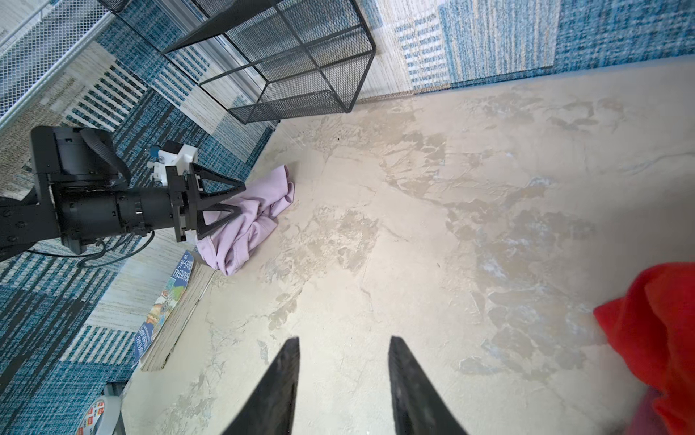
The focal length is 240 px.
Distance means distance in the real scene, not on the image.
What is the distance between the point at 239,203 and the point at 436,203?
1.137 ft

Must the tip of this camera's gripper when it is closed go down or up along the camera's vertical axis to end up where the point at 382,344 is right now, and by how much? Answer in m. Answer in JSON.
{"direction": "down", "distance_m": 0.085}

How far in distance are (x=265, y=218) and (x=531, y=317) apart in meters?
0.419

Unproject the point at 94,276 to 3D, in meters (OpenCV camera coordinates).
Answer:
(-0.515, 0.121, 0.504)

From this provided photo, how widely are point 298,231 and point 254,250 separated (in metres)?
0.111

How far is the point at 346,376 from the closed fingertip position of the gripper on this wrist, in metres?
0.222

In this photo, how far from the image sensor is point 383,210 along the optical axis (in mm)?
354

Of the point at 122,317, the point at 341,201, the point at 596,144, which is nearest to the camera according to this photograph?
the point at 596,144

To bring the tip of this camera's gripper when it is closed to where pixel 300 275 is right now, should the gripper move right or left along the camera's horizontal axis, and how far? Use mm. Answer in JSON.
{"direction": "left", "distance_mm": 66}

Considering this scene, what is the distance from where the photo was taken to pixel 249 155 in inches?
28.06

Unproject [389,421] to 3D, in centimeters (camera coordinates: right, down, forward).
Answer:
(4.5, 18.9, 23.8)

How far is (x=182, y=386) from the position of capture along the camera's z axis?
1.353 feet

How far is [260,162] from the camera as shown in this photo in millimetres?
628

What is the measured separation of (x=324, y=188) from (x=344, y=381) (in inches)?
11.09

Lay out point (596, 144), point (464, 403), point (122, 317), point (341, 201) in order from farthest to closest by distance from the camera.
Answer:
point (122, 317)
point (341, 201)
point (596, 144)
point (464, 403)

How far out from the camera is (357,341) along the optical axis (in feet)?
0.949

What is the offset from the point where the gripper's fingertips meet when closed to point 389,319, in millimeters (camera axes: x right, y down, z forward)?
(54, 62, 187)

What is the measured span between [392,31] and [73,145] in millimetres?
445

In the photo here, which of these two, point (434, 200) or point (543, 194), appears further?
point (434, 200)

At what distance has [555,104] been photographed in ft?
0.948

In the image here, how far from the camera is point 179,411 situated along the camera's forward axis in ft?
1.280

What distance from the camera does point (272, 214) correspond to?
0.494m

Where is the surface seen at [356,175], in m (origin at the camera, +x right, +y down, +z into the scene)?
(0.022, -0.061, 0.416)

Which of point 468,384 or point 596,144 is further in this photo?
point 596,144

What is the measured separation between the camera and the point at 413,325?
10.43 inches

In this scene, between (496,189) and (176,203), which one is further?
(176,203)

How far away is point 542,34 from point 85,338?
0.928 m
